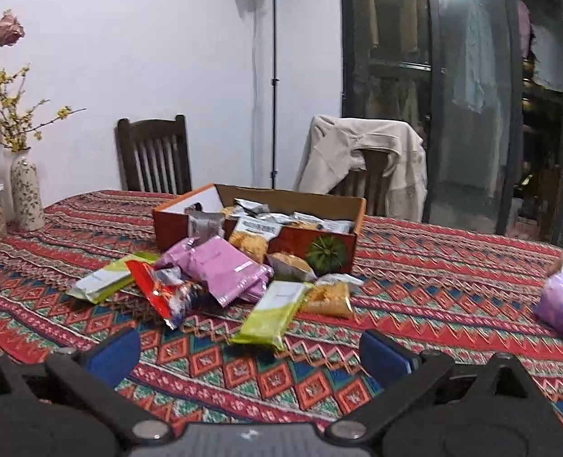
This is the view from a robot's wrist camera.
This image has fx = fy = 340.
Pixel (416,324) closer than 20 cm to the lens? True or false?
false
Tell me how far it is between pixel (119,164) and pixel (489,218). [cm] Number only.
220.7
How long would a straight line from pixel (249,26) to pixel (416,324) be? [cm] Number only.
199.4
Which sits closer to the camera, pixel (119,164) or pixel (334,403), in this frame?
pixel (334,403)
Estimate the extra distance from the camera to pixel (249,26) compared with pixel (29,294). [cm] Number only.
142.3
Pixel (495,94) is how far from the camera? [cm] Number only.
188.2
